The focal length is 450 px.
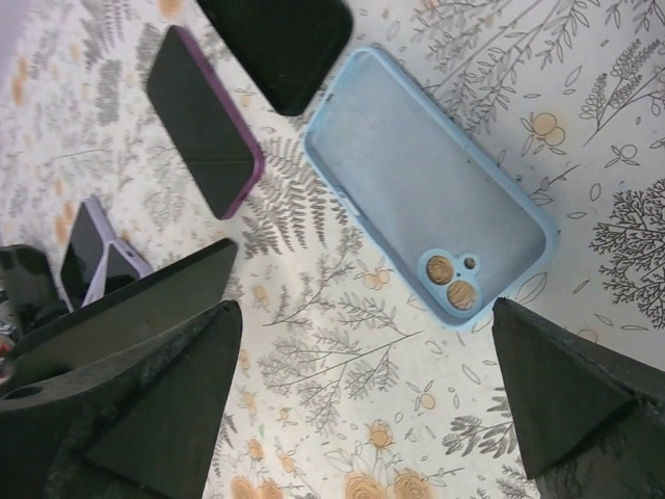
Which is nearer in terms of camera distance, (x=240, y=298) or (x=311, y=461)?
(x=311, y=461)

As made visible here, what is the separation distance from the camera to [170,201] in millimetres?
408

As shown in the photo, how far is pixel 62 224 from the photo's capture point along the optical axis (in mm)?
584

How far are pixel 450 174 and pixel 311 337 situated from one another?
15.1cm

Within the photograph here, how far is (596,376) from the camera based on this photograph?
0.258 ft

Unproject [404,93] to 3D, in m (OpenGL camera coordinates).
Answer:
(0.039, 0.083, -0.237)

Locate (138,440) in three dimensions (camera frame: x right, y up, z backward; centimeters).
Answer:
(-3.6, -3.6, -8.7)

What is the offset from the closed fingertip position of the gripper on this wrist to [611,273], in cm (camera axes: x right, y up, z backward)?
(10.8, 1.0, -3.4)

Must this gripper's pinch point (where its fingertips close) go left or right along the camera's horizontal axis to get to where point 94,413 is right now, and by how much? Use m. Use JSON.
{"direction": "left", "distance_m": 0.049}

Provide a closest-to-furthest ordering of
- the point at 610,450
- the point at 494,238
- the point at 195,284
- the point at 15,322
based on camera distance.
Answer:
the point at 610,450, the point at 494,238, the point at 195,284, the point at 15,322

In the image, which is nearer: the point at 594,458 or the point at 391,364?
the point at 594,458

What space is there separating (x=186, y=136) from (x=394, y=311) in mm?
221

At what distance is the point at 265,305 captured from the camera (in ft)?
1.111

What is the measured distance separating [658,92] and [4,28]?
2.403 ft

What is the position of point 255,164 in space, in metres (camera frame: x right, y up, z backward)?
(-0.053, 0.058, -0.316)

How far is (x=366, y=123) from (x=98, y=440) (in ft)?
0.705

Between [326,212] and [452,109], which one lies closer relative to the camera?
[452,109]

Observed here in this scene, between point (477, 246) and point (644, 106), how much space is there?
91 millimetres

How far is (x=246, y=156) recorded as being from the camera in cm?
32.0

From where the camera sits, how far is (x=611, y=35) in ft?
0.564

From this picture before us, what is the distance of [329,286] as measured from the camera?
29.3 centimetres

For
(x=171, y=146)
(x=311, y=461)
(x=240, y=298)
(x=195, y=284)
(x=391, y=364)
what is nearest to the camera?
(x=391, y=364)

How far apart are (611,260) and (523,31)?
0.108m

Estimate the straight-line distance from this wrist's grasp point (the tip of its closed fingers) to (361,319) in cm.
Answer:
13.3

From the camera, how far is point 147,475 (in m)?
0.090

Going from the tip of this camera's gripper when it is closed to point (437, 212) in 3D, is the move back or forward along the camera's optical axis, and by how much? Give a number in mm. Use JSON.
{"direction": "forward", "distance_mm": 82}

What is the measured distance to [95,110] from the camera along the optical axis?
19.00 inches
